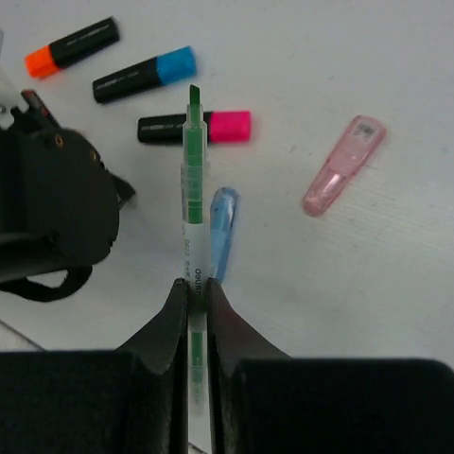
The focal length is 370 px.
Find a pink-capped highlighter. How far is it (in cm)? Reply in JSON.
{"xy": [364, 132], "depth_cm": 28.2}
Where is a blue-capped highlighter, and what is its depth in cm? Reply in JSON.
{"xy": [163, 70], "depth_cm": 33.4}
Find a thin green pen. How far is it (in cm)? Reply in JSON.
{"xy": [197, 231], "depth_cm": 13.2}
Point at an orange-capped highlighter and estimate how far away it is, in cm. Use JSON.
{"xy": [70, 49], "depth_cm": 36.8}
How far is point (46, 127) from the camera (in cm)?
23.2
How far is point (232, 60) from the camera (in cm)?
33.1
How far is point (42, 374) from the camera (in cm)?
3.4
